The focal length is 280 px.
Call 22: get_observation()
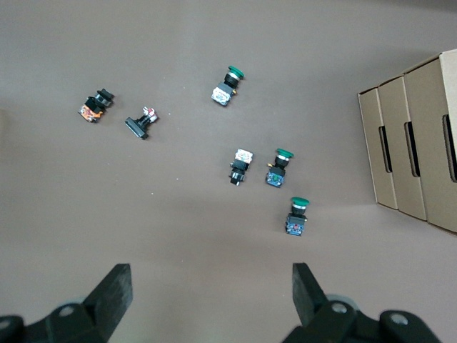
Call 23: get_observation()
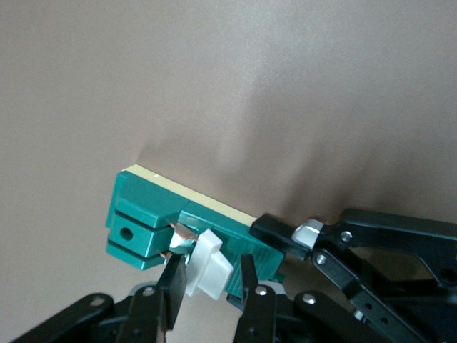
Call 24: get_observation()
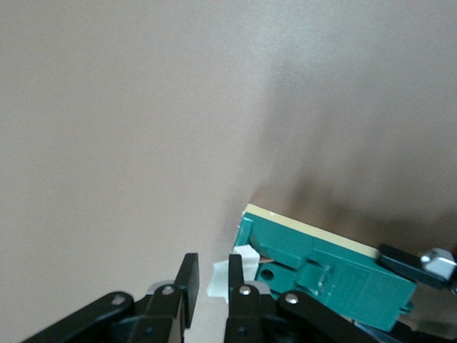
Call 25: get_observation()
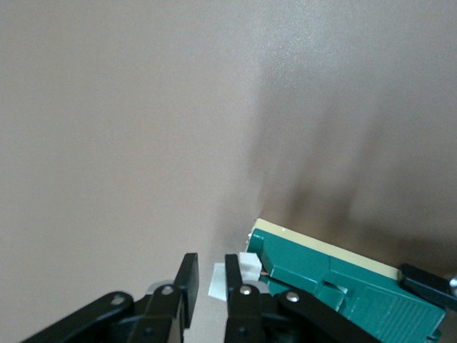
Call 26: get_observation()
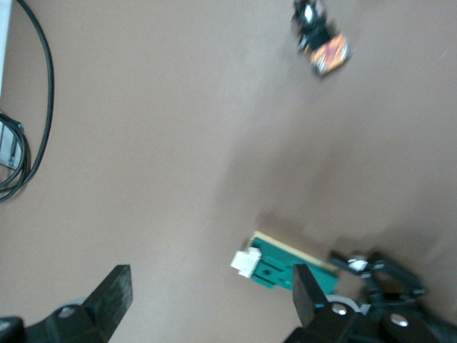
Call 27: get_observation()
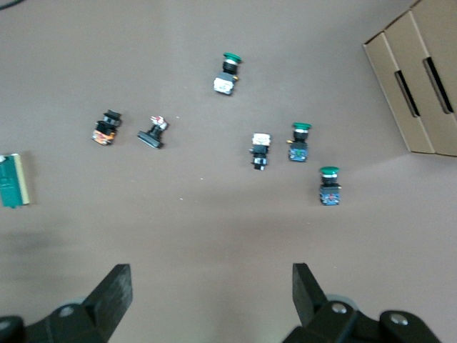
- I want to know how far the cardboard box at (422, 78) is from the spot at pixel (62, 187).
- 75.9 centimetres.
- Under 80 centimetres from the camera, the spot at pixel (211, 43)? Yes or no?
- Yes.
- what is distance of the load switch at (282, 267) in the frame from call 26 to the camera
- 32.8 centimetres.
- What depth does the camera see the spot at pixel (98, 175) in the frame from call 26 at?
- 38.9 centimetres.
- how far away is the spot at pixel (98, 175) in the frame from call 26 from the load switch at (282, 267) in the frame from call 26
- 27.8 centimetres.
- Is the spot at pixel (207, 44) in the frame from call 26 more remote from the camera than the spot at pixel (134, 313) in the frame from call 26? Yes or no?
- No.
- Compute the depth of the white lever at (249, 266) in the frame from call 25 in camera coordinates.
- 15.5 centimetres.
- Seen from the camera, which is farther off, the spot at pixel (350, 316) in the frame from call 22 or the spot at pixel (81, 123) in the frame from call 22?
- The spot at pixel (81, 123) in the frame from call 22.
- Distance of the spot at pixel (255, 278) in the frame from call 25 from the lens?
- 15.7 centimetres.
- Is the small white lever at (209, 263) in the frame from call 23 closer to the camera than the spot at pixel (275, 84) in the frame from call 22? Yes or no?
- Yes.
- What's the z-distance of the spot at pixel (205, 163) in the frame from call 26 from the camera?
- 35.6 centimetres.
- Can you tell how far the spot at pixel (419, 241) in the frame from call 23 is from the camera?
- 13.1 centimetres.
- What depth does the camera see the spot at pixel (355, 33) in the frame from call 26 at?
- 28.8 centimetres.
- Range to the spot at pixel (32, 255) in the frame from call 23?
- 25.0 centimetres.
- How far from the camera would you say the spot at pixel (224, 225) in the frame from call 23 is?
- 16.7 centimetres.
